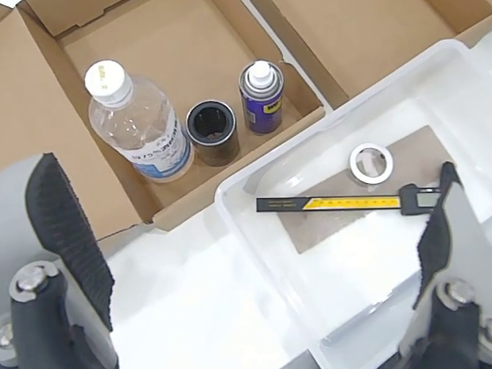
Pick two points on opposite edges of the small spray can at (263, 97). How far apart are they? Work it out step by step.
True size ≈ 3.9 cm
Endpoints: (242, 97), (282, 97)
Apparent size = 282 - 242 = 40 px
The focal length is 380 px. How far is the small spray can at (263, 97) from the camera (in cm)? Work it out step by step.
Depth = focal length · true size / apparent size = 380 · 3.9 / 40 = 37.0 cm
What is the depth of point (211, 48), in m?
0.485
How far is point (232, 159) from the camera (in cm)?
44.3
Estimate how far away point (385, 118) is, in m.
0.463
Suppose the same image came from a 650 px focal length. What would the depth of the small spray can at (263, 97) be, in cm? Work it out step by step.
Depth = focal length · true size / apparent size = 650 · 3.9 / 40 = 63.4 cm
